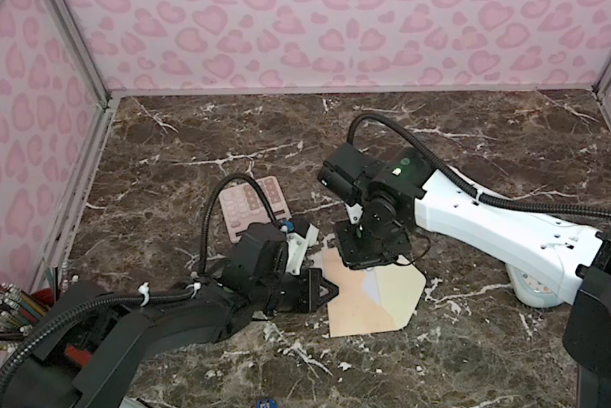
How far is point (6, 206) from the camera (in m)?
0.934
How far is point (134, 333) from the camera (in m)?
0.465
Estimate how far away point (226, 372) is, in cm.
83.7
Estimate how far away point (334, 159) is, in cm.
66.0
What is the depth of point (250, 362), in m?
0.846
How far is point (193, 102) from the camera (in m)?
1.224
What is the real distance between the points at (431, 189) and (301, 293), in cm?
32.5
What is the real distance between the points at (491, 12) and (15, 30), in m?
0.933
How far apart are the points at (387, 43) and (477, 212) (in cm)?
69.6
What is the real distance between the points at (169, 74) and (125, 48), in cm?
11.5
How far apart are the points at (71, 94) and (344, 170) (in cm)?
78.0
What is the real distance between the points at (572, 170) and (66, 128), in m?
1.079
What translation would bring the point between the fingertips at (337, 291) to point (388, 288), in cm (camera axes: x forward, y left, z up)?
3.9, -9.0, -0.8
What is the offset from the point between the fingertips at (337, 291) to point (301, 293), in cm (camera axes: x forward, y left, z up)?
-8.4, 5.6, 2.2
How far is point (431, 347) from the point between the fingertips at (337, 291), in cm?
17.7
